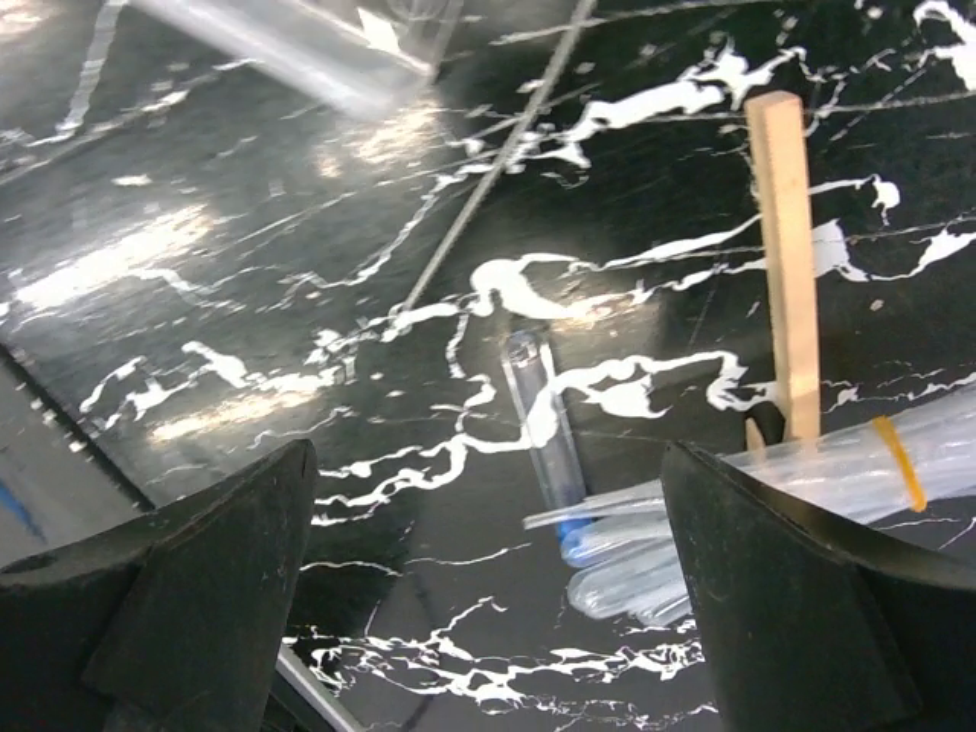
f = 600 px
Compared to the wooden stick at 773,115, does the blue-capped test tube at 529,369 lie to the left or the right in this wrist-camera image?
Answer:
left
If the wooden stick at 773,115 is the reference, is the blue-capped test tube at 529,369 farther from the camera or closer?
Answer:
farther
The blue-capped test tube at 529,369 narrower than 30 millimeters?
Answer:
Yes
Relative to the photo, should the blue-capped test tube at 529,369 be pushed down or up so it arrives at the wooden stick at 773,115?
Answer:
up
